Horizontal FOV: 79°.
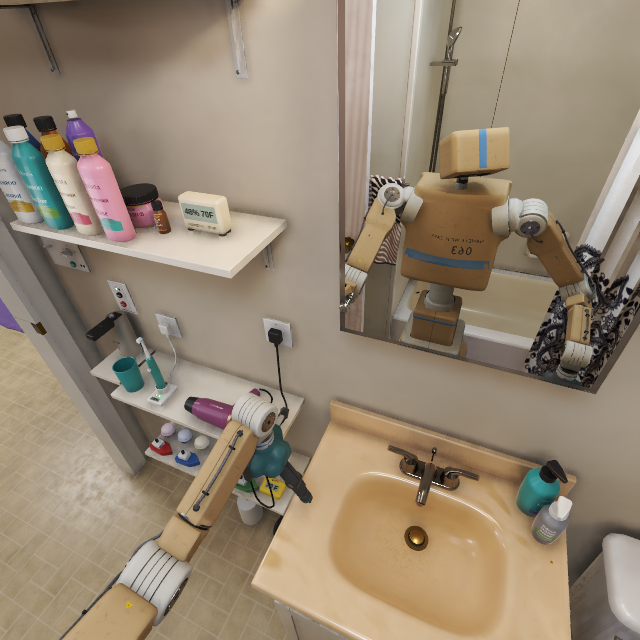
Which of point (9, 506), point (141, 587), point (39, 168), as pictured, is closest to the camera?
point (141, 587)

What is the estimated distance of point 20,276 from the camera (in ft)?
4.118

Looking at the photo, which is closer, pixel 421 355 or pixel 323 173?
pixel 323 173

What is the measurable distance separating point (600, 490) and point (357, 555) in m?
0.616

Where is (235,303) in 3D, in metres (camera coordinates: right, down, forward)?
(-0.235, -0.046, 1.076)

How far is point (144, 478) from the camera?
6.408ft

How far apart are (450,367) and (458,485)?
34.3cm

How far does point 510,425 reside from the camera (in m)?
0.934

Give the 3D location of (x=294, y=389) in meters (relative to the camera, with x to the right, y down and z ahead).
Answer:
(-0.080, 0.217, 1.210)

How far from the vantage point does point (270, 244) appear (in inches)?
35.23

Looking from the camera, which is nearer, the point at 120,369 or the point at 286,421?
the point at 286,421

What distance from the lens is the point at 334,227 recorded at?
801mm

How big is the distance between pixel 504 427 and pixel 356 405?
0.392m

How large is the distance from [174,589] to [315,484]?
0.462m

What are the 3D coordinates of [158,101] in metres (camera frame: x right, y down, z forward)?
(-0.330, -0.447, 0.790)

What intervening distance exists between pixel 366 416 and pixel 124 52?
39.91 inches

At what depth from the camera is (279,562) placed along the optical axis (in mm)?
897

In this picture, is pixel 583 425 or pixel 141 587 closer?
pixel 141 587

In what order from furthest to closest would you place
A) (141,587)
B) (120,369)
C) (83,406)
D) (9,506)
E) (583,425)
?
(9,506)
(83,406)
(120,369)
(583,425)
(141,587)

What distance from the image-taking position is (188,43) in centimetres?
69.5

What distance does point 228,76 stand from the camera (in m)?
0.701

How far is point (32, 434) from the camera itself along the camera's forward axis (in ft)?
7.177

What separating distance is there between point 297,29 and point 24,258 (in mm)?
1154
